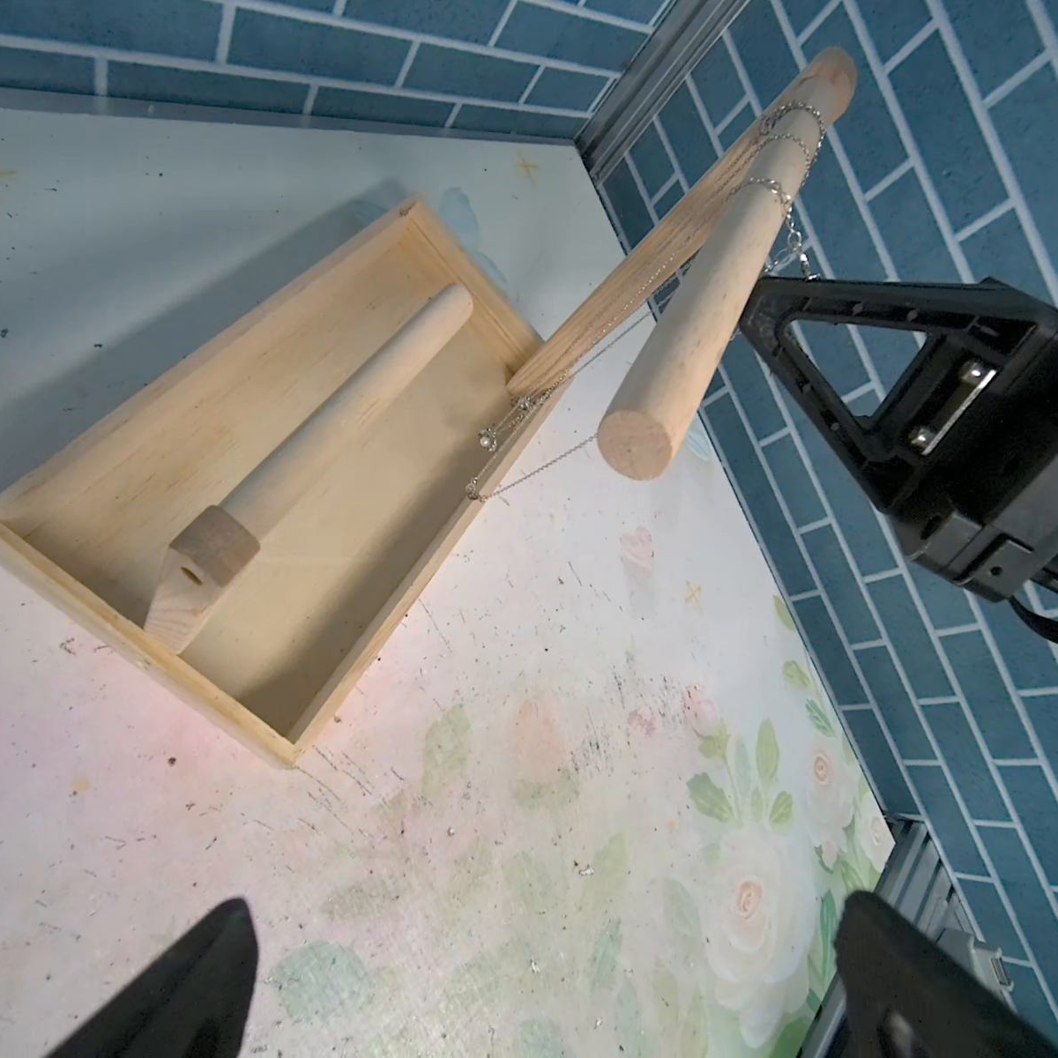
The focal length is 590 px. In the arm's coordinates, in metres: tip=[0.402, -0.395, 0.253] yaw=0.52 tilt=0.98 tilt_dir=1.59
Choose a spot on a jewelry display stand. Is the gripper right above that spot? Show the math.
Jewelry display stand: pixel (304, 605)
Going straight down, the gripper lands at: (248, 836)
Gap right in the image ≈ 0.010 m
Gap up in the image ≈ 0.105 m
Image right, in the arm's axes = (cos(yaw), sin(yaw)) = (cos(0.52), sin(0.52)) = (0.868, 0.497)
Image up, in the arm's axes = (-sin(yaw), cos(yaw)) = (-0.497, 0.868)
Move = gap right × image right + gap up × image up = 0.010 × (0.868, 0.497) + 0.105 × (-0.497, 0.868) = (-0.044, 0.096) m
New position = tip + move = (0.402, -0.395) + (-0.044, 0.096) = (0.358, -0.299) m
Distance to move = √((-0.044)² + 0.096²) = 0.106 m
Lined up (within 0.02 m)? 0.106 ≥ 0.02, so no
